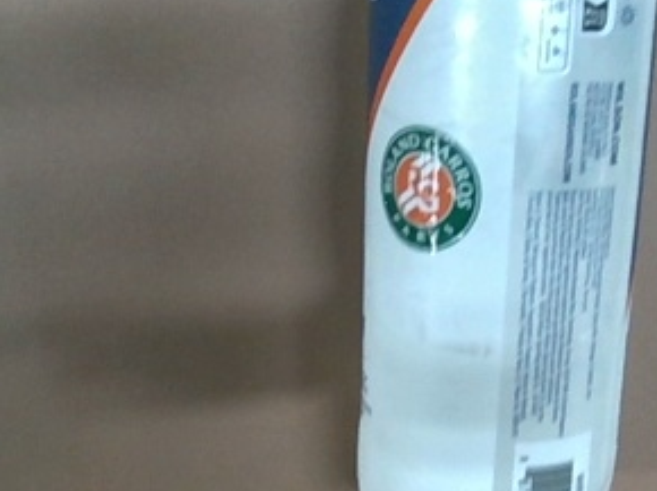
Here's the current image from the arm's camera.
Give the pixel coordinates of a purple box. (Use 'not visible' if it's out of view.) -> not visible
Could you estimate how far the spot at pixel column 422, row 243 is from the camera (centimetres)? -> 21.3 cm
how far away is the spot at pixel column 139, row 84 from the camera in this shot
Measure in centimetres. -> 26.9 cm
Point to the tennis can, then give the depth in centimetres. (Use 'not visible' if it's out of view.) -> column 515, row 148, 19.9 cm
